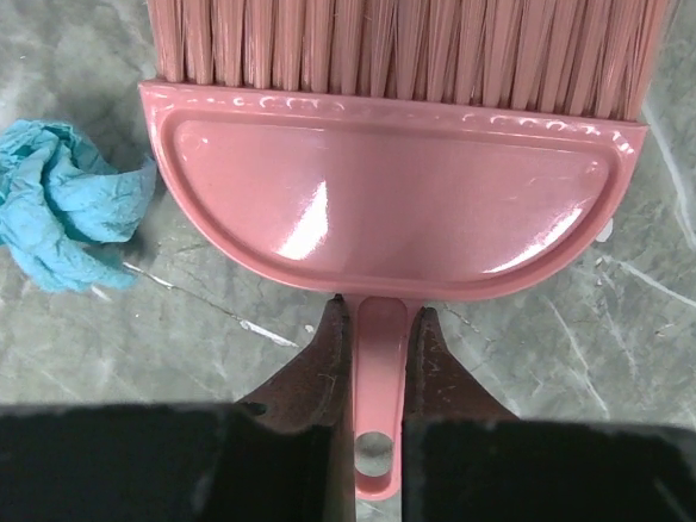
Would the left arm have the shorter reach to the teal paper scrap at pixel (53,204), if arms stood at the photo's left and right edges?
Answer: yes
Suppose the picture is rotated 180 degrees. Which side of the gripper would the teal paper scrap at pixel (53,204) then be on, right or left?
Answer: right
